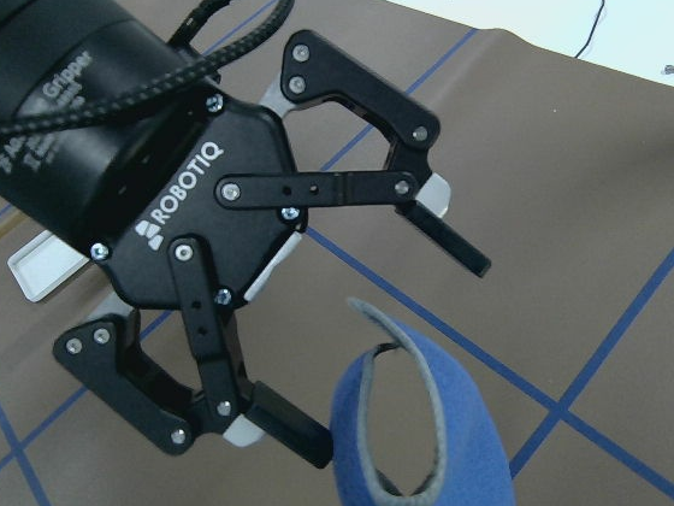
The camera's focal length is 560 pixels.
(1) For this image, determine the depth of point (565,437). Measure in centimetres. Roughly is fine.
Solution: 47 centimetres.
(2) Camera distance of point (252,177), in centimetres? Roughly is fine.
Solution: 19 centimetres.
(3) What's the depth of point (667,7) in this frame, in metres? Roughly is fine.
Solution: 0.87 metres.
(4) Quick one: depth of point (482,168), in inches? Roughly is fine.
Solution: 26 inches.
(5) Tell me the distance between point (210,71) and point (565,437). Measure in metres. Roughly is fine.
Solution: 0.42 metres.
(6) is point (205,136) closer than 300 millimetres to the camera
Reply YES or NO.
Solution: YES.
